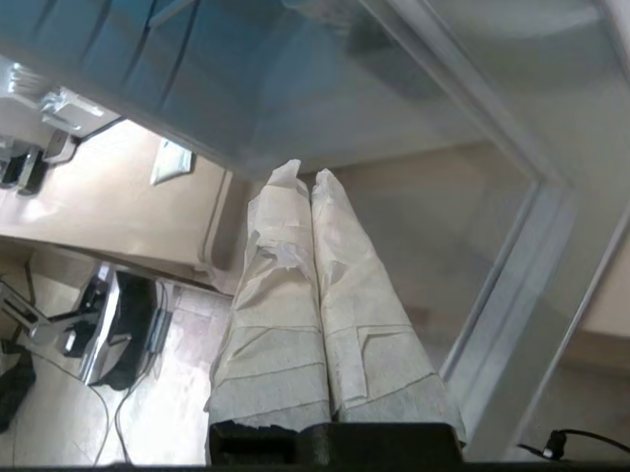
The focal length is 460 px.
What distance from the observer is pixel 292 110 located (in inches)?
19.69

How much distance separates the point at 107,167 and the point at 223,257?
0.595 m

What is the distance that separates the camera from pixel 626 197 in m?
0.319

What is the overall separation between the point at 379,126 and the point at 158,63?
0.216 metres

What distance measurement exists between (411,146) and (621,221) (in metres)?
0.162

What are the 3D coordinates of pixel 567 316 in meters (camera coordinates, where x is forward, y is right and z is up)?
(0.322, 0.164, -0.053)

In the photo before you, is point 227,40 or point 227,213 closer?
point 227,40

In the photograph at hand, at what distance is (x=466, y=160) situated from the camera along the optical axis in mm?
404

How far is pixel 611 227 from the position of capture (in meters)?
0.320

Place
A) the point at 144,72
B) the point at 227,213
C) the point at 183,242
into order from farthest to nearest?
1. the point at 183,242
2. the point at 227,213
3. the point at 144,72

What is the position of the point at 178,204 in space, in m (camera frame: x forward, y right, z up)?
(0.725, -0.221, 0.049)

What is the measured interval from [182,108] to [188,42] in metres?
0.065

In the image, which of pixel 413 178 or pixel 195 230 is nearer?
pixel 413 178

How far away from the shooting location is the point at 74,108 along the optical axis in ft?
3.474

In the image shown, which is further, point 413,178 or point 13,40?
point 413,178

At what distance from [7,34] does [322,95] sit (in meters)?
0.282

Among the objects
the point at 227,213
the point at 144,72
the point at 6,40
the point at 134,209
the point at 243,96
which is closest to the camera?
the point at 6,40

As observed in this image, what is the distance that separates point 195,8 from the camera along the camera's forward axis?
0.448 m

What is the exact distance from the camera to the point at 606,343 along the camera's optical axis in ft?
1.051

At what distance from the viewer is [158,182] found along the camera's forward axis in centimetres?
80.3

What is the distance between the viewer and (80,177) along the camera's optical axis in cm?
114.1

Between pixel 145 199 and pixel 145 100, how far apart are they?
1.392ft

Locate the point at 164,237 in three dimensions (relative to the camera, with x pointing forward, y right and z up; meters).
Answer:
(0.722, -0.242, -0.002)
